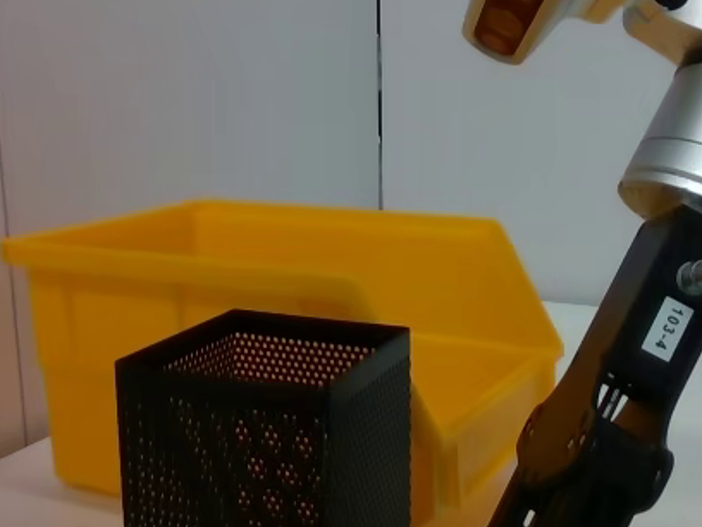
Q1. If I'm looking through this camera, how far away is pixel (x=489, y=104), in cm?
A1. 82.5cm

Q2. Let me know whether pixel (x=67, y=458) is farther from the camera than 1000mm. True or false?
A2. False

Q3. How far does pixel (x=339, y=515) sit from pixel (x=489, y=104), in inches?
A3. 22.2in

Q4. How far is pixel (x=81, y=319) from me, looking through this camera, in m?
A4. 0.461m

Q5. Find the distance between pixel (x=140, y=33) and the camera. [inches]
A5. 24.4in

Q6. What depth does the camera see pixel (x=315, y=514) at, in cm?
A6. 30.1cm

